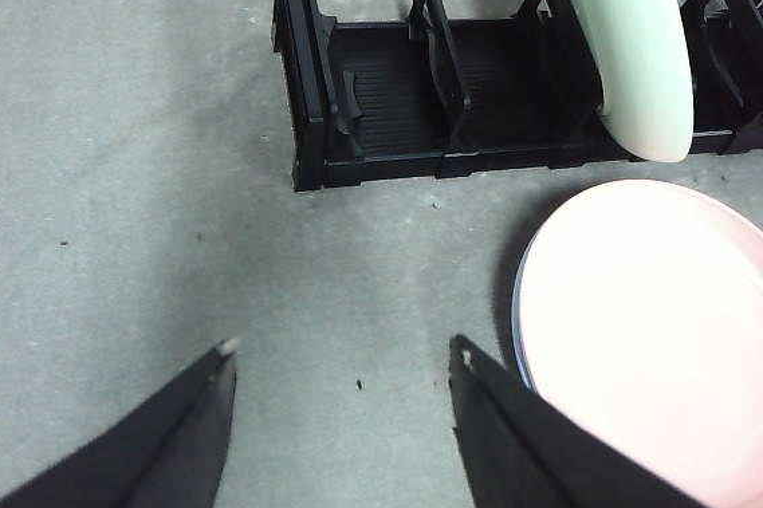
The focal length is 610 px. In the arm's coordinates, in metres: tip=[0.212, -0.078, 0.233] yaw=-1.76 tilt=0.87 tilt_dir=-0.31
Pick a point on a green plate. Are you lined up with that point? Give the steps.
Green plate: at (622, 23)
Where the gripper would land, going straight down: (286, 473)
Offset right in the image ~ 0.135 m
Offset up in the image ~ 0.173 m
Image right, in the arm's axes = (cos(yaw), sin(yaw)) = (cos(-1.76), sin(-1.76)) = (-0.188, -0.982)
Image up, in the arm's axes = (-sin(yaw), cos(yaw)) = (0.982, -0.188)
Move = offset right * image right + offset up * image up = 0.135 * (-0.188, -0.982) + 0.173 * (0.982, -0.188) = (0.145, -0.165) m
Target = tip + move = (0.212, -0.078) + (0.145, -0.165) = (0.357, -0.243) m
Distance to move = sqrt(0.145**2 + (-0.165)**2) = 0.220 m
Lined up (within 0.02 m)? 0.220 >= 0.02, so no
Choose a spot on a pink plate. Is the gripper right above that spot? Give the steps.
Pink plate: at (642, 318)
Where the gripper would land, going straight down: (286, 473)
Offset right in the image ~ 0.210 m
Offset up in the image ~ 0.088 m
Image right, in the arm's axes = (cos(yaw), sin(yaw)) = (cos(-1.76), sin(-1.76)) = (-0.188, -0.982)
Image up, in the arm's axes = (-sin(yaw), cos(yaw)) = (0.982, -0.188)
Move = offset right * image right + offset up * image up = 0.210 * (-0.188, -0.982) + 0.088 * (0.982, -0.188) = (0.047, -0.223) m
Target = tip + move = (0.212, -0.078) + (0.047, -0.223) = (0.259, -0.301) m
Distance to move = sqrt(0.047**2 + (-0.223)**2) = 0.228 m
Lined up (within 0.02 m)? 0.228 >= 0.02, so no
